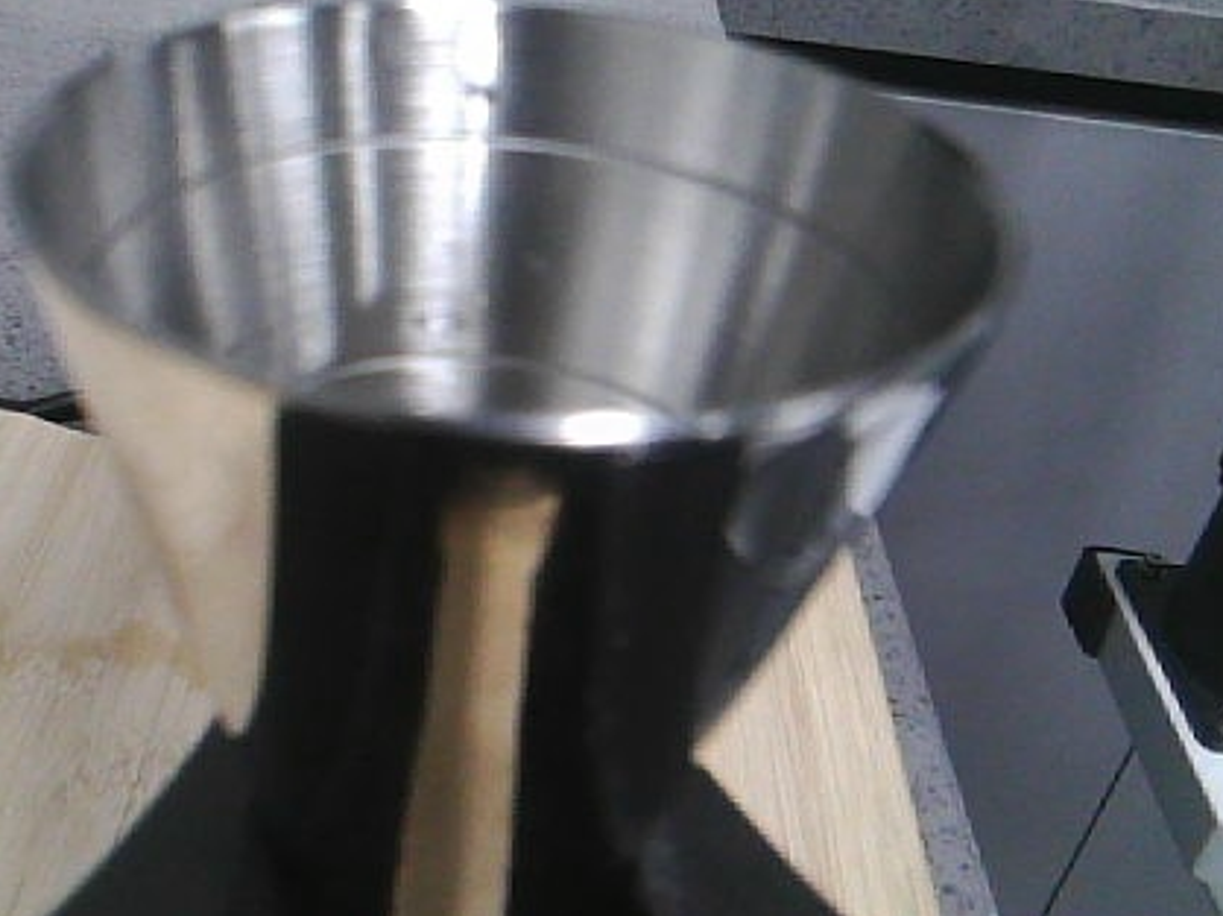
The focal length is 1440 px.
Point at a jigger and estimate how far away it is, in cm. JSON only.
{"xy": [504, 338], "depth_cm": 12.0}
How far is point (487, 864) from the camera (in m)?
0.072
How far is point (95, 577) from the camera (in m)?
0.273
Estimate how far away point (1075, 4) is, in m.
0.732
